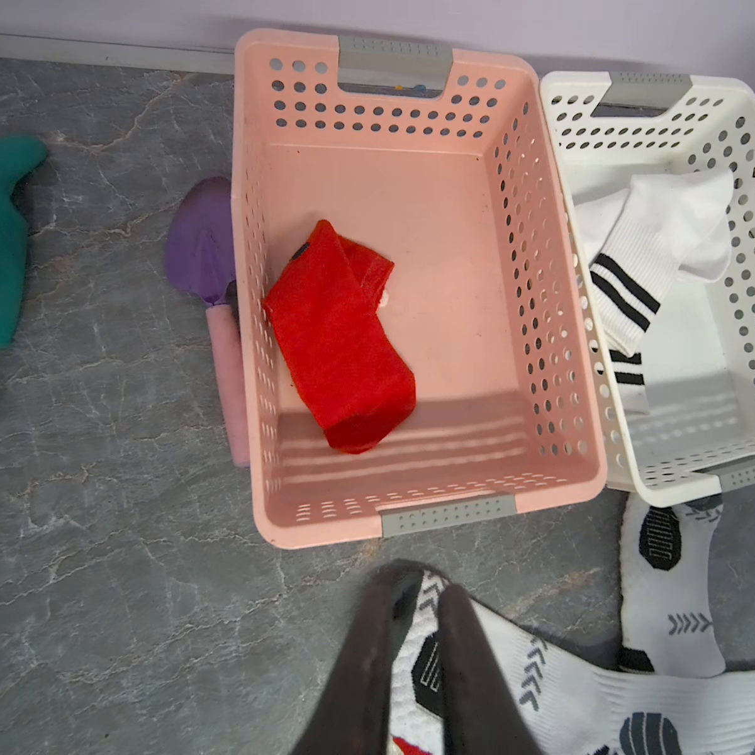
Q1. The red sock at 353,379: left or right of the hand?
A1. left

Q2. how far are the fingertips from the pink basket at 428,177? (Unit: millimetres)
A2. 344 millimetres

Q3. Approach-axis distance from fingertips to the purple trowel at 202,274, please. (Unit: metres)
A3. 0.227 metres

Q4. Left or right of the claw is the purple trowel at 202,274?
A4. left

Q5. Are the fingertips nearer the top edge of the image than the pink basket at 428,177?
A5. no

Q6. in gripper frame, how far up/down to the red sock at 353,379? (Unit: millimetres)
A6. down 51 millimetres

